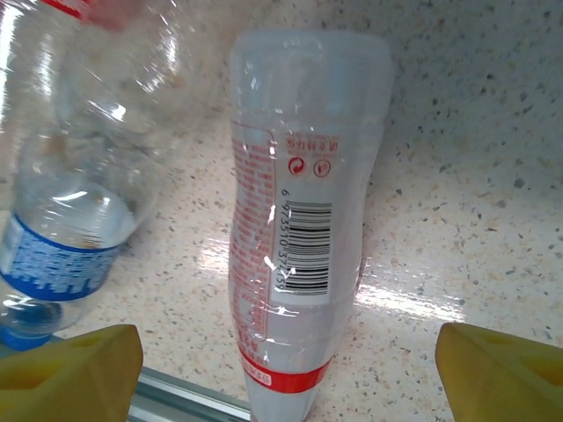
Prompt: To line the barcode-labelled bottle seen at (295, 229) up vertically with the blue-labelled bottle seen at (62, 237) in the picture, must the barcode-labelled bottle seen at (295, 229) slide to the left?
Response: Yes

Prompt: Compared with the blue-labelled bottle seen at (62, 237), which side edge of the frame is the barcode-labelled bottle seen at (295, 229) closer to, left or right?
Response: Right

